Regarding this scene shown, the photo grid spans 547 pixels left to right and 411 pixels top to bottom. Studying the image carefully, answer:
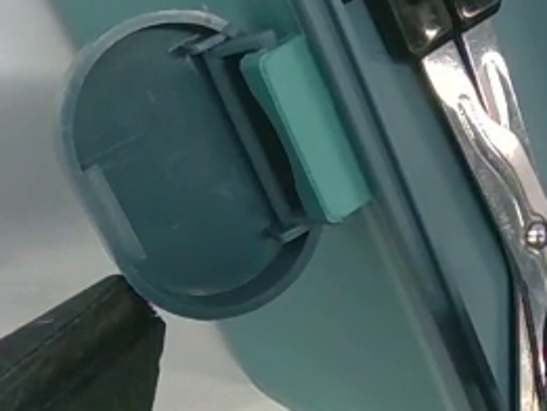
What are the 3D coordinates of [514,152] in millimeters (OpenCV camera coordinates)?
(46, -10, 169)

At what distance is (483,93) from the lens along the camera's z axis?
16.7cm

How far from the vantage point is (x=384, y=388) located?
172 millimetres

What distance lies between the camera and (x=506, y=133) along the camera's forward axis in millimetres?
168

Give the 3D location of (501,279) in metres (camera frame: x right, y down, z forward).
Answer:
(0.044, 0.014, 0.172)

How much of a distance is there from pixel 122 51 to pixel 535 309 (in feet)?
0.304

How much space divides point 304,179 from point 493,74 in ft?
0.181

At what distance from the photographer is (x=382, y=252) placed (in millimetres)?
139

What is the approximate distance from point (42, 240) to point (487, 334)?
0.402ft

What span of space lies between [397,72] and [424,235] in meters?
0.037

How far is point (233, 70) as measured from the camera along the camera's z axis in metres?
0.134

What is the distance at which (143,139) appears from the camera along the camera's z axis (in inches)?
5.32

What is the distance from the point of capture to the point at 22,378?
10.3 cm

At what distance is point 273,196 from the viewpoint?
14.0cm

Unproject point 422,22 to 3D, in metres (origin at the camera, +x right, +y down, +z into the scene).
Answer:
(0.027, -0.032, 0.159)

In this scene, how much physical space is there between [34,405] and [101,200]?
0.040m

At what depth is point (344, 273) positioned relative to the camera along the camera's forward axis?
0.517ft
